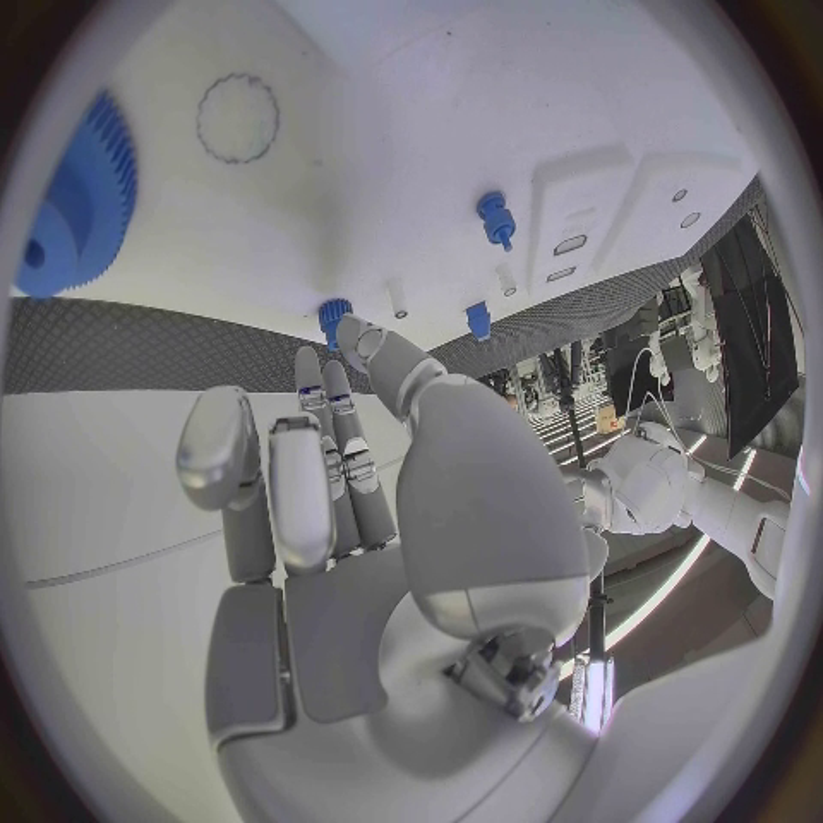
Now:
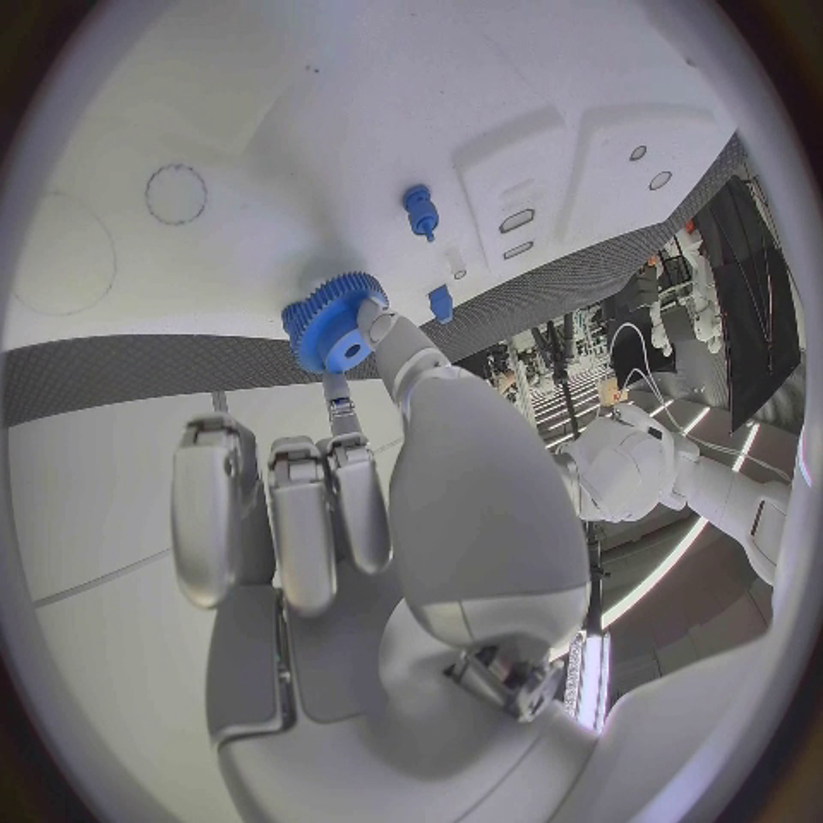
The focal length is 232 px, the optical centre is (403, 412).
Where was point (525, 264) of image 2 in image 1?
[562, 288]
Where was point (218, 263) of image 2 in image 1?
[264, 230]
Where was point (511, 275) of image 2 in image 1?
[546, 297]
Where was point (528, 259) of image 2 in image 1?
[567, 284]
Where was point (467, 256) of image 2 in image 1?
[515, 274]
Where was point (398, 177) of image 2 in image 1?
[482, 179]
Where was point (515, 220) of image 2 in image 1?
[568, 244]
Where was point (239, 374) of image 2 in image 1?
[253, 375]
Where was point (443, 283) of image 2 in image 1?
[482, 300]
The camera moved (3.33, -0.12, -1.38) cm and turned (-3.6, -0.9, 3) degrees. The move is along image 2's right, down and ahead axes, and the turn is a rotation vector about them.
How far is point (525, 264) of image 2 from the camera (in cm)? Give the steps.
Same point in image 1: (562, 288)
Lens distortion: too large to triangulate
Depth by eye ≈ 19.4 cm
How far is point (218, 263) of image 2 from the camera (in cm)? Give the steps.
Same point in image 1: (264, 230)
Lens distortion: too large to triangulate
Depth by eye ≈ 8.4 cm
